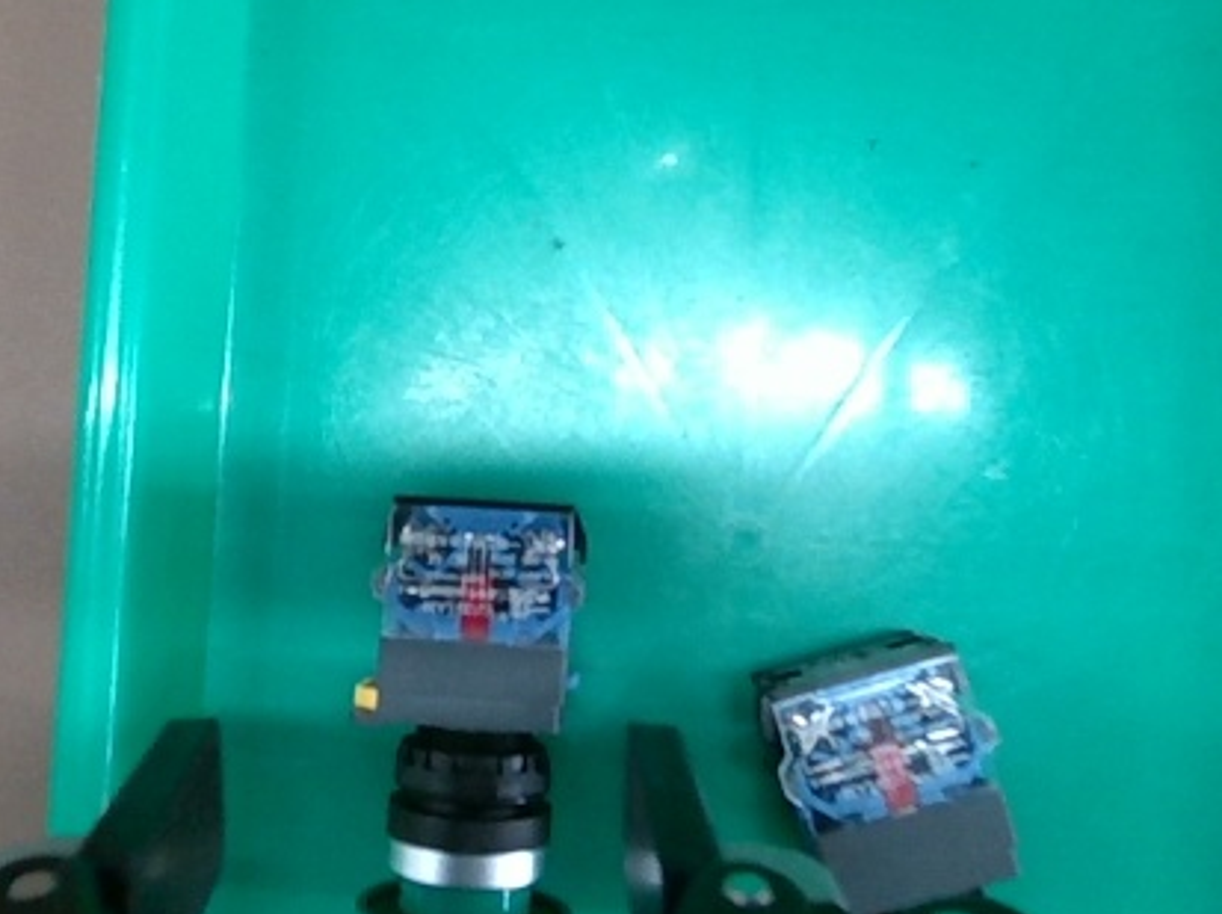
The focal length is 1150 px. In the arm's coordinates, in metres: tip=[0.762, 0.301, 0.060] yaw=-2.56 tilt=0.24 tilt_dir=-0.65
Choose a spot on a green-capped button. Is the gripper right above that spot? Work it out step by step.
Green-capped button: at (471, 823)
Going straight down, the gripper lands at: (454, 740)
Offset right in the picture ≈ 0.003 m
Offset up in the picture ≈ -0.014 m
Picture right, in the arm's axes = (cos(yaw), sin(yaw)) = (cos(-2.56), sin(-2.56)) = (-0.836, -0.549)
Picture up, in the arm's axes = (-sin(yaw), cos(yaw)) = (0.549, -0.836)
Move = offset right × picture right + offset up × picture up = 0.003 × (-0.836, -0.549) + (-0.014) × (0.549, -0.836) = (-0.010, 0.010) m
New position = tip + move = (0.762, 0.301) + (-0.010, 0.010) = (0.752, 0.311) m
Length of the move = √((-0.010)² + 0.010²) = 0.014 m
Lined up (within 0.02 m)? 0.014 < 0.02, so yes
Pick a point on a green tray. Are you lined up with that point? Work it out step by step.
Green tray: at (735, 99)
Going straight down, the gripper lands at: (454, 740)
Offset right in the picture ≈ 0.054 m
Offset up in the picture ≈ 0.120 m
Picture right, in the arm's axes = (cos(yaw), sin(yaw)) = (cos(-2.56), sin(-2.56)) = (-0.836, -0.549)
Picture up, in the arm's axes = (-sin(yaw), cos(yaw)) = (0.549, -0.836)
Move = offset right × picture right + offset up × picture up = 0.054 × (-0.836, -0.549) + 0.120 × (0.549, -0.836) = (0.021, -0.130) m
New position = tip + move = (0.762, 0.301) + (0.021, -0.130) = (0.783, 0.171) m
Length of the move = √(0.021² + (-0.130)²) = 0.132 m
Lined up (within 0.02 m)? 0.132 ≥ 0.02, so no
